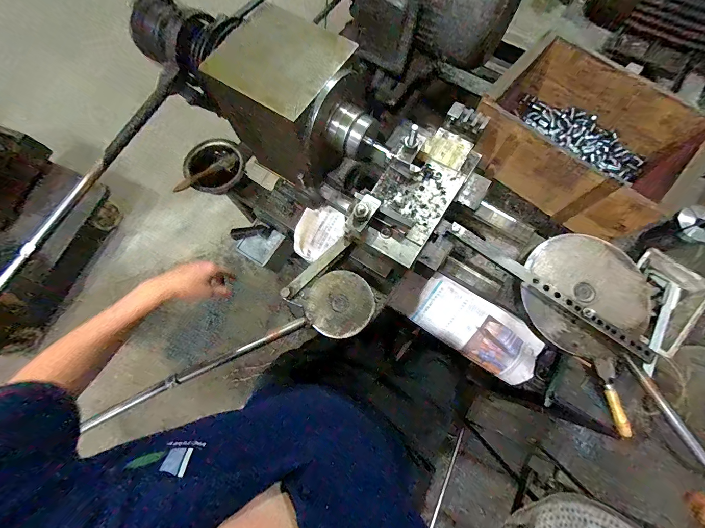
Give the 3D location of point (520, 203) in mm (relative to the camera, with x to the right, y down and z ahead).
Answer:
(366, -132, 660)

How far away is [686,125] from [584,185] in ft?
0.78

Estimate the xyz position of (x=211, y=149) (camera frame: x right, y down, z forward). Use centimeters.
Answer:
(-32.0, -26.0, 68.6)

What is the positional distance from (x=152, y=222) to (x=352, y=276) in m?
1.54

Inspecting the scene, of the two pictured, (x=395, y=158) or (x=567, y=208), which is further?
(x=567, y=208)

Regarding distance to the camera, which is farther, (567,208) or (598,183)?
(567,208)

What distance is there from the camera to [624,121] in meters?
0.62

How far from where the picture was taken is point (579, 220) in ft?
2.00

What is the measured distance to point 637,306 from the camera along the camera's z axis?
1.486 feet

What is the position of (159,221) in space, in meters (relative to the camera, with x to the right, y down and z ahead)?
(-1.010, -0.221, 1.583)

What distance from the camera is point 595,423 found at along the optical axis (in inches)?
21.93

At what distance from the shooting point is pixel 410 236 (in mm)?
444

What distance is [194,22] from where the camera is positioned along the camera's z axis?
496 millimetres

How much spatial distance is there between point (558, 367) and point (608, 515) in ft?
0.93

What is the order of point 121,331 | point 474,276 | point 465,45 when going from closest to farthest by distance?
point 121,331, point 474,276, point 465,45

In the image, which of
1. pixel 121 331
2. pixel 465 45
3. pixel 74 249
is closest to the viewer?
pixel 121 331

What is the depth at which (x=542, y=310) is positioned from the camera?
46.5cm

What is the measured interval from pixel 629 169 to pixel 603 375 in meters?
0.44

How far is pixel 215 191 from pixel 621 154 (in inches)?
34.61

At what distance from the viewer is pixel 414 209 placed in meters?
0.46

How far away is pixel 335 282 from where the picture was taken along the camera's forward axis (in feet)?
1.51

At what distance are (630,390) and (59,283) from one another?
215.4 centimetres

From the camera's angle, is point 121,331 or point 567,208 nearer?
point 121,331
